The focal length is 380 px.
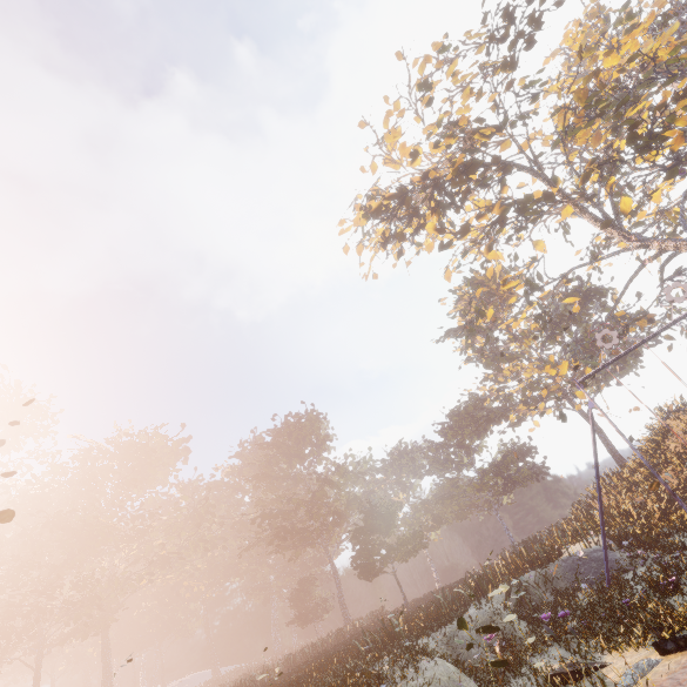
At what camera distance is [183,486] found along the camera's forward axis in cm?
7368

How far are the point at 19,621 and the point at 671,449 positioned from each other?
63.1 meters

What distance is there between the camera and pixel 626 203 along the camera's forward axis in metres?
20.7

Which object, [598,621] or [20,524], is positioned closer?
[598,621]

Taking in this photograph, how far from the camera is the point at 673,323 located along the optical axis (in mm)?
12533

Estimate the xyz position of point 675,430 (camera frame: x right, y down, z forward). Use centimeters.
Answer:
(2106, 554, 2347)

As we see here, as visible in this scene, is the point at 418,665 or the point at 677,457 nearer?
the point at 418,665

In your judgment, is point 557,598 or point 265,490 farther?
point 265,490

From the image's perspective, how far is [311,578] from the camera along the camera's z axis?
49319mm

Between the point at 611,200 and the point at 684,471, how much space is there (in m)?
17.1

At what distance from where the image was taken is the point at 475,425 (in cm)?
4981

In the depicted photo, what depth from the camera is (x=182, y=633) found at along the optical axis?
2528 inches

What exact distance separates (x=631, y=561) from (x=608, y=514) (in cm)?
664

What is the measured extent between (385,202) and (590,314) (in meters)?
31.3

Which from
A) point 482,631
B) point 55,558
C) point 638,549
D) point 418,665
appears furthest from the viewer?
point 55,558

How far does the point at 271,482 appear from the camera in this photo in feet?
164

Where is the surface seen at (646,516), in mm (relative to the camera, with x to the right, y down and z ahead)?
(14710, 8406, 17880)

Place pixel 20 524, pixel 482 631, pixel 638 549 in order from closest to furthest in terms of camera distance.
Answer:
1. pixel 482 631
2. pixel 638 549
3. pixel 20 524

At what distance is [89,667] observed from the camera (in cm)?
5855

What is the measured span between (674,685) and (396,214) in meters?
22.9

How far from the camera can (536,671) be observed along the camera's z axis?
8.29m

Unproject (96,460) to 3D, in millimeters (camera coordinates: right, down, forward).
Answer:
(-31802, 15245, 48354)

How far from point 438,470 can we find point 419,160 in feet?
127
